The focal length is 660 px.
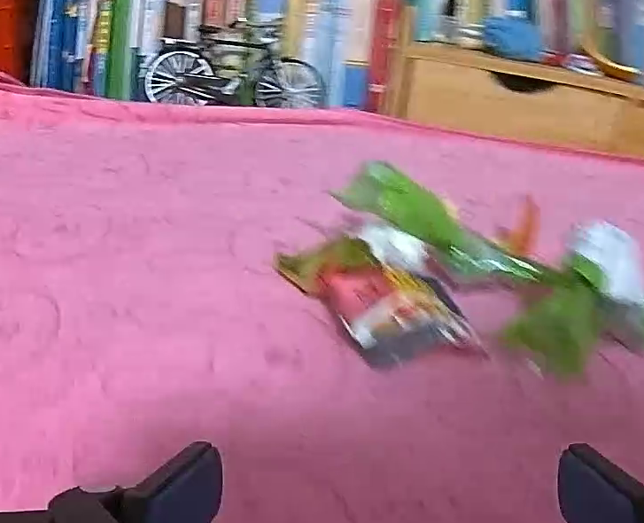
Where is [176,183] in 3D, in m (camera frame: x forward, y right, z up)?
(0.461, -0.103, 0.056)

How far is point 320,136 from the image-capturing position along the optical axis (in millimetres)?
585

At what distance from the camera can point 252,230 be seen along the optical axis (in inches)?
15.81

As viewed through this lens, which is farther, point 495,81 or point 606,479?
point 495,81

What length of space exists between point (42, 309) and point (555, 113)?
20.89 inches

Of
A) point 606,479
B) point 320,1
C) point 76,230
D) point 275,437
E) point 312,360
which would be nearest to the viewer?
point 606,479

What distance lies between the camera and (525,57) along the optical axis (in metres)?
0.632

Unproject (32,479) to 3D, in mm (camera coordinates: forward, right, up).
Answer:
(216, -107, -77)

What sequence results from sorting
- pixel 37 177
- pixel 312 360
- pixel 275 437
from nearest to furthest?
pixel 275 437
pixel 312 360
pixel 37 177

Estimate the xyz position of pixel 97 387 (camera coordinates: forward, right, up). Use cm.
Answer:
(26.4, -9.5, -5.1)

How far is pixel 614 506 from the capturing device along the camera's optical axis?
4.03 inches

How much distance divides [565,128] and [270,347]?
1.555 feet

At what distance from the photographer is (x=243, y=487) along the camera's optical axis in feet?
0.745

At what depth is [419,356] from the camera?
30.5cm

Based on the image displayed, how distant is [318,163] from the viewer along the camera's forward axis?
52.4 cm

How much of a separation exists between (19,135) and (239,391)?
0.376 m

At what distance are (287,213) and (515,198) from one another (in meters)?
0.189

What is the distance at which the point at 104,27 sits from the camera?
0.597 metres

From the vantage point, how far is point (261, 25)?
25.03 inches

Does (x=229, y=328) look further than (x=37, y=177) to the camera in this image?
No

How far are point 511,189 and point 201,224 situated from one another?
25.8 centimetres

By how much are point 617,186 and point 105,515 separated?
1.904 feet

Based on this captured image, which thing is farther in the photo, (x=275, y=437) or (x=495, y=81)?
(x=495, y=81)
